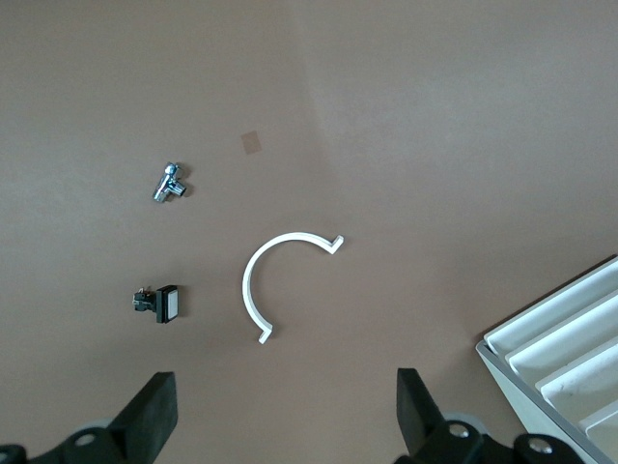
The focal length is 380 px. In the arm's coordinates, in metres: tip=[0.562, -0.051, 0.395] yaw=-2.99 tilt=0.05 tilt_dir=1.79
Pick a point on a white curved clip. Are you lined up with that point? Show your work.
White curved clip: at (331, 246)
Going straight down, the gripper lands at: (304, 241)
Gap right in the picture ≈ 0.040 m
Gap up in the picture ≈ -0.005 m
Picture right, in the arm's axes = (cos(yaw), sin(yaw)) = (cos(-2.99), sin(-2.99)) = (-0.989, -0.151)
Picture up, in the arm's axes = (-sin(yaw), cos(yaw)) = (0.151, -0.989)
Move = gap right × picture right + gap up × picture up = 0.040 × (-0.989, -0.151) + (-0.005) × (0.151, -0.989) = (-0.040, -0.001) m
Goal = tip + move = (0.562, -0.051) + (-0.040, -0.001) = (0.522, -0.052) m
Length of the move = √((-0.040)² + (-0.001)²) = 0.040 m
Lined up (within 0.02 m)? 0.040 ≥ 0.02, so no
